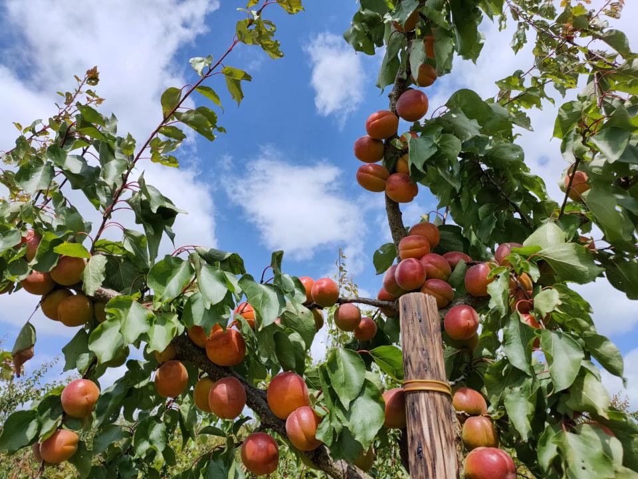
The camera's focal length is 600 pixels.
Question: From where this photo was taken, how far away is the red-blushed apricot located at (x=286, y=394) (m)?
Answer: Roughly 0.678 m

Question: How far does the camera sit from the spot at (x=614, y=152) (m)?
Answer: Roughly 0.624 m

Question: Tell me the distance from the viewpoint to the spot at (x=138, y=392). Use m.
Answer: Roughly 0.775 m

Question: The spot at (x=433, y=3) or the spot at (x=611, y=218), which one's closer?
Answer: The spot at (x=611, y=218)

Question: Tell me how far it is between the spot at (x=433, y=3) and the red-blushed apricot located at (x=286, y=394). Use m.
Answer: Roughly 0.542 m

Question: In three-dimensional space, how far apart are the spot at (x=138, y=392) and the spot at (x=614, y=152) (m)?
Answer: Roughly 0.633 m

